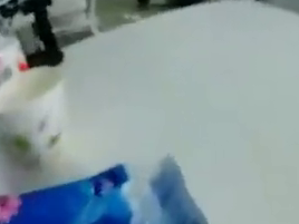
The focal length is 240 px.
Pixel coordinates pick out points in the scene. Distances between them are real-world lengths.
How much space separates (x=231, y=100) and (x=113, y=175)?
0.561 feet

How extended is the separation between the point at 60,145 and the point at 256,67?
0.29m

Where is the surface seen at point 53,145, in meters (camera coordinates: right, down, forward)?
(-0.082, 0.026, 0.192)

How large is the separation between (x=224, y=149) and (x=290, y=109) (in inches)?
4.56

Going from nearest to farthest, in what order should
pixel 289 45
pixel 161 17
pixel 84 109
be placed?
pixel 84 109 < pixel 289 45 < pixel 161 17

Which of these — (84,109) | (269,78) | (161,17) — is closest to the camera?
(84,109)

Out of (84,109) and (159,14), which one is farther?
(159,14)

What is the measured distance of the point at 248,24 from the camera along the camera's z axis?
529 millimetres

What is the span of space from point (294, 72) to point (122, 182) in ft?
1.06

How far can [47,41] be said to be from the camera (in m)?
0.55

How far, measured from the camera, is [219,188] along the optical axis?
175 mm

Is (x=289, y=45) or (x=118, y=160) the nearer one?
(x=118, y=160)

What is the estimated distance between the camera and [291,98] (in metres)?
0.27

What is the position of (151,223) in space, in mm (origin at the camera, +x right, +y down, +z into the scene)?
(1, 75, 147)

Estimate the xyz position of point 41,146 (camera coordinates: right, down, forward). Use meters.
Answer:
(-0.091, 0.026, 0.184)

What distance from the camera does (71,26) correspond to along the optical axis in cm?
150.1

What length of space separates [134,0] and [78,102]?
4.22m

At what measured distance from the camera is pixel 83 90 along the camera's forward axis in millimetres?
319

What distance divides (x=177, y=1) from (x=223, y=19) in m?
3.00

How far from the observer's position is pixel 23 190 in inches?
7.51

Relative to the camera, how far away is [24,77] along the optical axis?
20.3 centimetres

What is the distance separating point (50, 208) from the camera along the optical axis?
0.15m

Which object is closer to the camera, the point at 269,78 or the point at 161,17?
the point at 269,78
